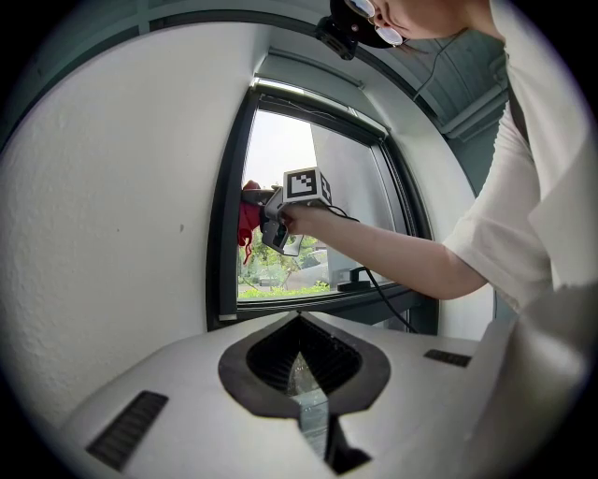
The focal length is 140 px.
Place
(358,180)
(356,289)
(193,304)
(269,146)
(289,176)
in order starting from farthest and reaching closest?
(358,180)
(269,146)
(356,289)
(289,176)
(193,304)

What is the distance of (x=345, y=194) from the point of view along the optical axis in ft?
1.755

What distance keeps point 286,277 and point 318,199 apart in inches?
9.34

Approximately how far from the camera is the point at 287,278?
37.7 cm

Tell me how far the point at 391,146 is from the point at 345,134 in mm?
262

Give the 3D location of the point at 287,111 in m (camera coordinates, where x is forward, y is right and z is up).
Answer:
(0.488, -0.046, 0.554)

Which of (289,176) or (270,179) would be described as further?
(270,179)

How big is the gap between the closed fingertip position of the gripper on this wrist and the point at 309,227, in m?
0.157

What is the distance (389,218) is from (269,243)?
58.9 cm

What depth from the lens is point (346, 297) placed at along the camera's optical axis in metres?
0.324

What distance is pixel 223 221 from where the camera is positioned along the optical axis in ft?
0.844

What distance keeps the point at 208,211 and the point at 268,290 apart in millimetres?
234

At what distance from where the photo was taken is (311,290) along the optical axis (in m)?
0.389

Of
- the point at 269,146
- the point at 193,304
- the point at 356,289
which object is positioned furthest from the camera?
the point at 269,146

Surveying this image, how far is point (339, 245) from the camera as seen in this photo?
229 millimetres

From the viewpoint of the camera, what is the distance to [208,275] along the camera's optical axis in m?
0.203

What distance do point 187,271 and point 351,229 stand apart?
23.8cm

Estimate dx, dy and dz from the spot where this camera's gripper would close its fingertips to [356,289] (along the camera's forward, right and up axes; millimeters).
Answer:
(261, 158, -89)

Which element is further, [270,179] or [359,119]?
[359,119]

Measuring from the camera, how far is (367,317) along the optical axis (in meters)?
0.329

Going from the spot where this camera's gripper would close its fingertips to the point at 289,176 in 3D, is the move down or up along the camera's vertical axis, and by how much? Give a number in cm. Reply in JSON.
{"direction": "up", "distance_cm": 16.8}

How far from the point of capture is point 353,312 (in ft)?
1.043

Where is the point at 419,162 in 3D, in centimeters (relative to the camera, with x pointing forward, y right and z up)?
(49.5, 57.2, 36.5)

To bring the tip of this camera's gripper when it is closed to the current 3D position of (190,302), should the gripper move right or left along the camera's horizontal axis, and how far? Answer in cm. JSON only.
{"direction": "left", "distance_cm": 13.7}

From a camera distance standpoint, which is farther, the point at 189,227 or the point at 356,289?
the point at 356,289

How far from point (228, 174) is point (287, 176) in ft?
0.477

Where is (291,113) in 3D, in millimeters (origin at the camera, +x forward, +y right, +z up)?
(496, -26, 551)
